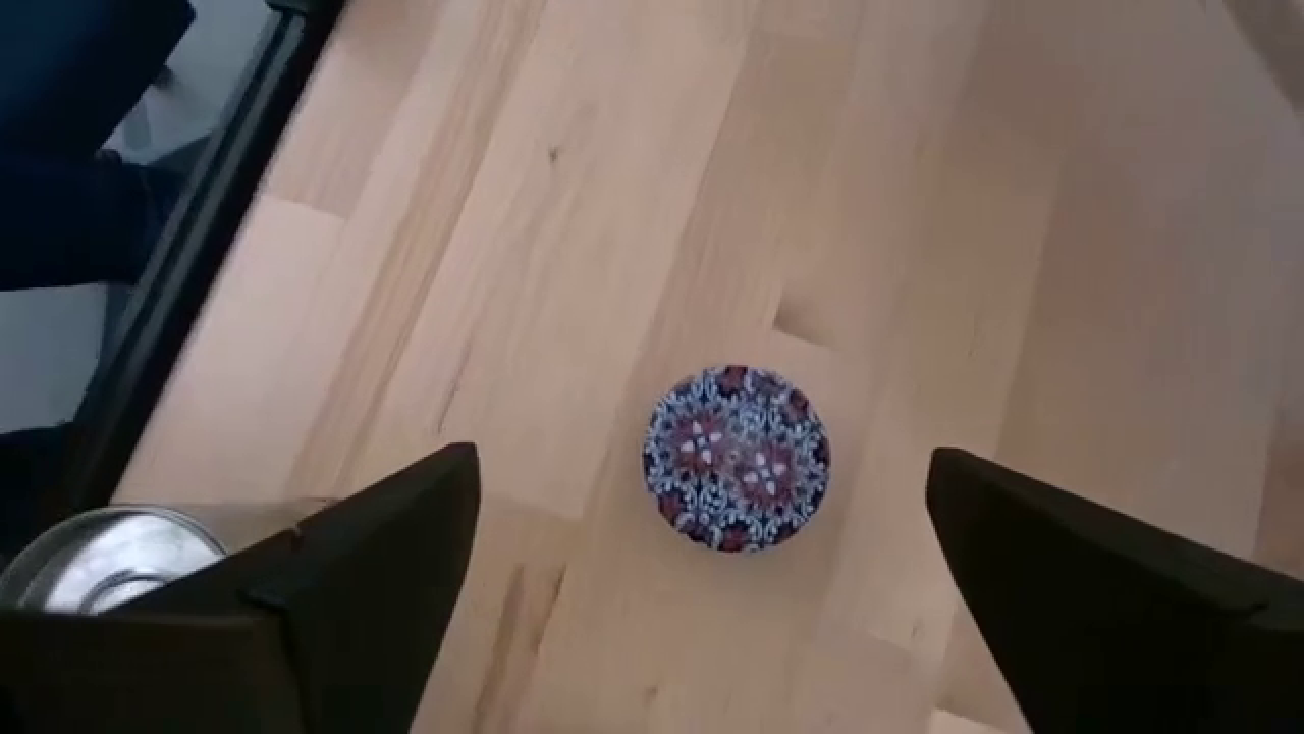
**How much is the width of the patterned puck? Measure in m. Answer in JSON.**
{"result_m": 0.061}

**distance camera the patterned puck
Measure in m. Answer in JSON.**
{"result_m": 0.216}

